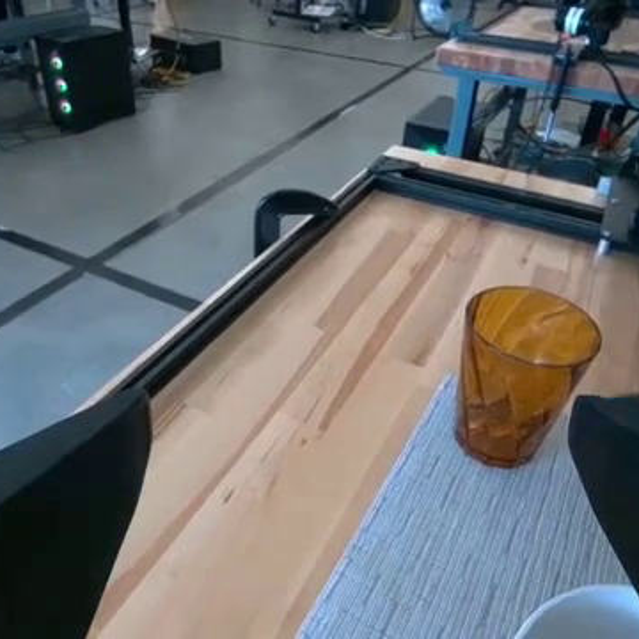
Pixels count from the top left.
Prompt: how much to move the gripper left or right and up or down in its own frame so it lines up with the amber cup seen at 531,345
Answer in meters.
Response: Move 0.152 meters right and 0.111 meters down.

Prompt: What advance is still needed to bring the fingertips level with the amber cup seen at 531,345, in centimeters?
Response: Still 31.6 centimeters.

